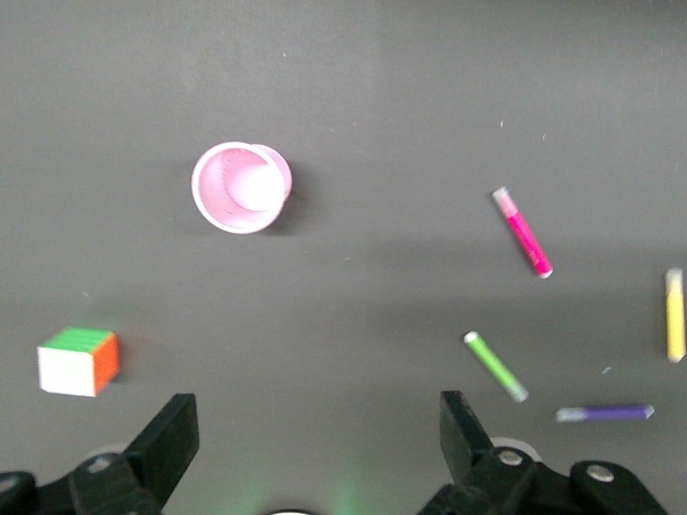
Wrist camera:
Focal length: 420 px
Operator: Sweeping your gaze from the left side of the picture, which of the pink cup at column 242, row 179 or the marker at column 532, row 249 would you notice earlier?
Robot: the pink cup
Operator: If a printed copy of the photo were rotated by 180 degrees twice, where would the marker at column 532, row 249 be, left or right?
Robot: right
